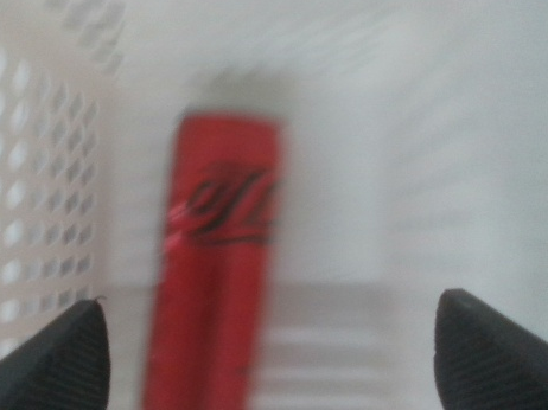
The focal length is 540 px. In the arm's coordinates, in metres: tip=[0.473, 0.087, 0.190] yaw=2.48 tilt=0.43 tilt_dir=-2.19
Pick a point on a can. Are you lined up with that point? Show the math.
Can: at (218, 256)
Where the gripper would land: (271, 287)
Offset right in the picture ≈ -0.021 m
Offset up in the picture ≈ 0.014 m
Picture right, in the arm's axes = (cos(yaw), sin(yaw)) = (cos(2.48), sin(2.48)) = (-0.789, 0.614)
Picture up, in the arm's axes = (-sin(yaw), cos(yaw)) = (-0.614, -0.789)
Move = offset right × picture right + offset up × picture up = -0.021 × (-0.789, 0.614) + 0.014 × (-0.614, -0.789) = (0.008, -0.024) m
New position = tip + move = (0.473, 0.087) + (0.008, -0.024) = (0.481, 0.063) m
Length of the move = √(0.008² + (-0.024)²) = 0.025 m
Lined up (within 0.02 m)? 0.025 ≥ 0.02, so no
